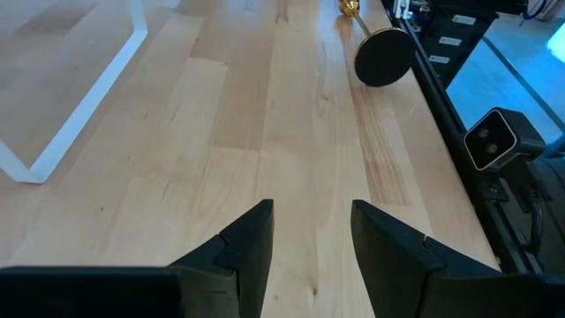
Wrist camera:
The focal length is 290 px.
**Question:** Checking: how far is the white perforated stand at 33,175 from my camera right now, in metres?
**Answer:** 0.199 metres

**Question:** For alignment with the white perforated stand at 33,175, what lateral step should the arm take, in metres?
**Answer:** Left 0.188 metres

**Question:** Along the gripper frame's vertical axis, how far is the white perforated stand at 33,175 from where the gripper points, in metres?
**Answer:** Down 0.022 metres

